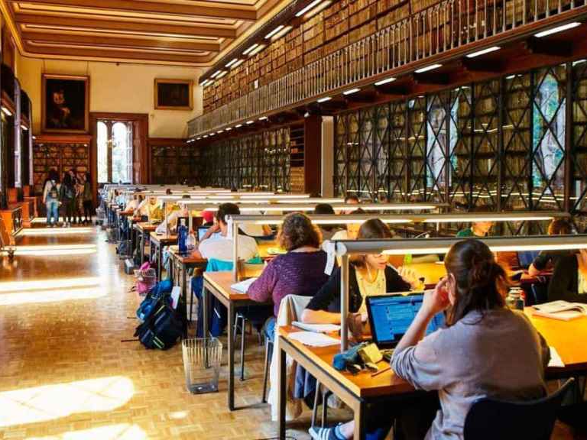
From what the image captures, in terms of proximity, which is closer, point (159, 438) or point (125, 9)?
point (159, 438)

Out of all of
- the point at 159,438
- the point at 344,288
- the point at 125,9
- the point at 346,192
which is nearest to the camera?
the point at 344,288

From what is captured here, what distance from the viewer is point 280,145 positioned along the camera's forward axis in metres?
17.3

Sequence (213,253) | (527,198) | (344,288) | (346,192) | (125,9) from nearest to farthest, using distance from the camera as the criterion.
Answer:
1. (344,288)
2. (213,253)
3. (527,198)
4. (346,192)
5. (125,9)

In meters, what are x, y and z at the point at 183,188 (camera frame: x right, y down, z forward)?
(-2.33, -0.67, 15.41)

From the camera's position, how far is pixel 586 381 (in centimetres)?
468

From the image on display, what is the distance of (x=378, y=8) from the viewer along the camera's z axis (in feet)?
38.3

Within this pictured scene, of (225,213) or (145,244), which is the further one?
(145,244)

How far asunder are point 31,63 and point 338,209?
19899 mm

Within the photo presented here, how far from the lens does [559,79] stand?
25.5 feet

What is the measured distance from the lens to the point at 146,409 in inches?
167

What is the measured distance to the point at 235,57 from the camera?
1928 centimetres

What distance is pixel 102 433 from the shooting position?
3.84 metres

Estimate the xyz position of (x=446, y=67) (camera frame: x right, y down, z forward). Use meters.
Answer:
(1.94, -1.93, 9.14)

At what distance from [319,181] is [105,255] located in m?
4.76

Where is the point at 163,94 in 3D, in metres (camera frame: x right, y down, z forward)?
(-4.68, -4.52, 26.09)

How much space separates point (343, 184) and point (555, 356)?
10.9 metres

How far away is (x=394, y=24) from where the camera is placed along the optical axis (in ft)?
32.8

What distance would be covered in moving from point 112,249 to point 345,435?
11041 mm

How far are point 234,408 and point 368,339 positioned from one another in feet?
4.92

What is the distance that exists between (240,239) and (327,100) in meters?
7.39

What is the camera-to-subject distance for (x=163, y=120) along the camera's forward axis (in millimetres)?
26025

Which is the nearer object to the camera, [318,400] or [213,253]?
[318,400]
